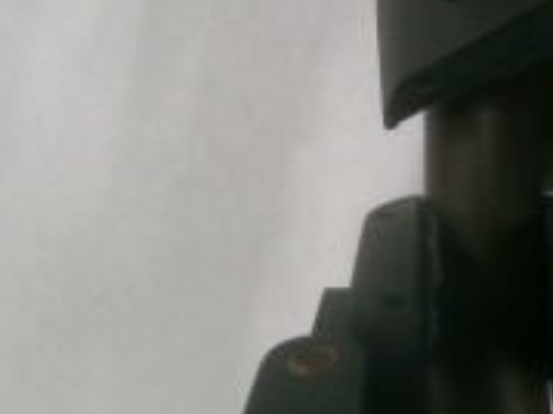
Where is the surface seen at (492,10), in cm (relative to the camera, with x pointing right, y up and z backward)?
(2.4, 2.2, -7.3)

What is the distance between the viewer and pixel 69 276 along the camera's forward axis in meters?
0.188

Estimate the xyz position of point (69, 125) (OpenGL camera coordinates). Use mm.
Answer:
(-50, 21, -183)

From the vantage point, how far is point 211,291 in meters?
0.186

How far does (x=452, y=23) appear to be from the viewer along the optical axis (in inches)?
3.08

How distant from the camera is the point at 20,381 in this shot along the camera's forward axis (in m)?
0.194

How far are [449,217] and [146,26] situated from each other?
11.9 centimetres

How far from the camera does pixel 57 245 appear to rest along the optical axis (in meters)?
0.188

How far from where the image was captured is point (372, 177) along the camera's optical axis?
178 mm

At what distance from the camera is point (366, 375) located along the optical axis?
68 mm

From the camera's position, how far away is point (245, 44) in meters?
0.176

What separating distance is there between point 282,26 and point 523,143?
10.6 cm

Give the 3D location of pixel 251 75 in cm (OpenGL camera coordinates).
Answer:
(-0.5, 3.4, -17.7)

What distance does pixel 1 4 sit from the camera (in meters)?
0.181

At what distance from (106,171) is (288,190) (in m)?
0.046

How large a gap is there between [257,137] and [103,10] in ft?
0.158

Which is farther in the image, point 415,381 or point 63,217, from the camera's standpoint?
point 63,217

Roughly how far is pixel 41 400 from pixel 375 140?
112mm

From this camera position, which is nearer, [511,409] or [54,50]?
[511,409]
